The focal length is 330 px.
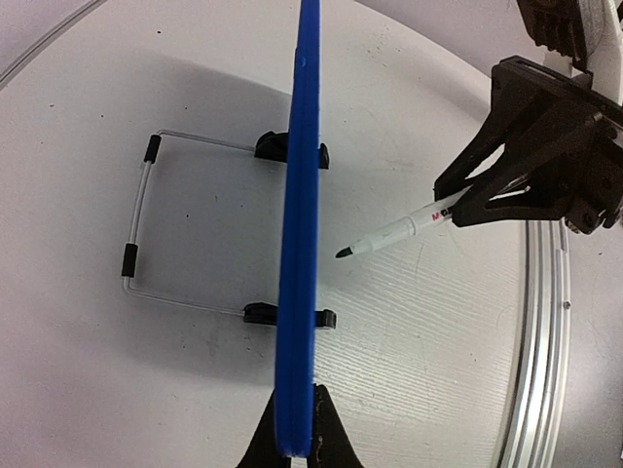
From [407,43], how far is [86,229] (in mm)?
541

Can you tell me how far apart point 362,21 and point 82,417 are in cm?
63.6

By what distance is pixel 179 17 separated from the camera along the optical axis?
38.2 centimetres

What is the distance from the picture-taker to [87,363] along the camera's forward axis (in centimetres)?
20.9

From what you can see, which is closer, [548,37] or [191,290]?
[548,37]

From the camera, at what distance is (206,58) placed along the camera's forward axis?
1.180 ft

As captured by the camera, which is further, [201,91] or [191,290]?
[201,91]

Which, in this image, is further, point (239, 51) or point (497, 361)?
point (239, 51)

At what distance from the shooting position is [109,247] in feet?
0.820

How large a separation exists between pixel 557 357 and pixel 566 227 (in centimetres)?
20.9

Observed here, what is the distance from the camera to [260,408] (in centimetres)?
23.3

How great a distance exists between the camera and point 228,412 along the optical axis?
0.740ft

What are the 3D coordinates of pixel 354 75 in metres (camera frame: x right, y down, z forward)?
(0.069, -0.205, 0.410)

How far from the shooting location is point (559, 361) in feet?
1.011

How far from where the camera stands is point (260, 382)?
241mm

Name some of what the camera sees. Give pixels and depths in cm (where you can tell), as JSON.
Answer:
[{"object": "marker", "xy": [393, 230], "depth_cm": 13.6}, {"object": "wire stand", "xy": [136, 228]}]

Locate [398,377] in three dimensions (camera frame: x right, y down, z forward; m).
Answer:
(0.085, 0.134, 0.268)

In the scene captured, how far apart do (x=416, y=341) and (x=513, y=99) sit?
0.226 m
